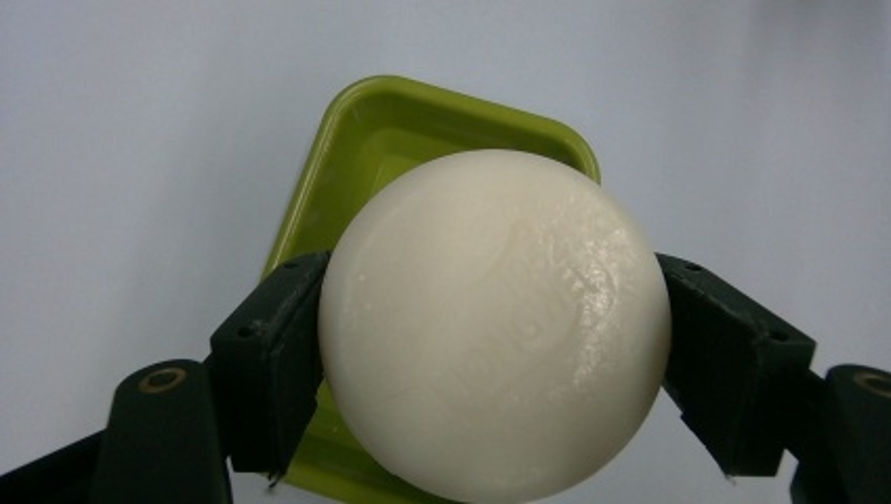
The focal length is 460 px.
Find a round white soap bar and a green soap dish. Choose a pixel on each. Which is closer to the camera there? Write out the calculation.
Round white soap bar: pixel (496, 324), depth ≈ 7.4 cm
Green soap dish: pixel (398, 120), depth ≈ 16.5 cm
Depths: 7.4 < 16.5
Closer to the camera: round white soap bar
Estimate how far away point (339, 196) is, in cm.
16.2
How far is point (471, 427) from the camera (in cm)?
7.3
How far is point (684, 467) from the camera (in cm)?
16.5
